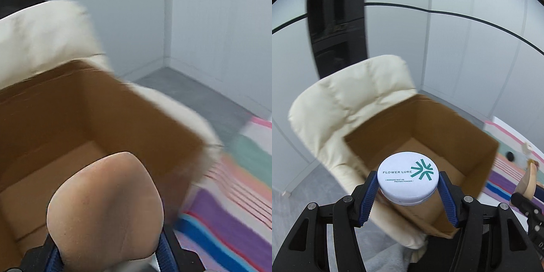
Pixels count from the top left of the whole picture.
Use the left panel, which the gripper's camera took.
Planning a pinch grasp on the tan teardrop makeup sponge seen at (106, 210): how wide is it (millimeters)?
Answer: 51 mm
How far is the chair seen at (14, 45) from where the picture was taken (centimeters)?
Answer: 49.1 cm
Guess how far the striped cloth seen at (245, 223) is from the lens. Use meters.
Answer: 0.369 m
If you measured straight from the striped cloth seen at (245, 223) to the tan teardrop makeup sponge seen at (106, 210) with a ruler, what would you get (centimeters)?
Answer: 37.3 cm
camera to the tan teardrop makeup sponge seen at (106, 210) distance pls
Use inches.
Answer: 3.9 in
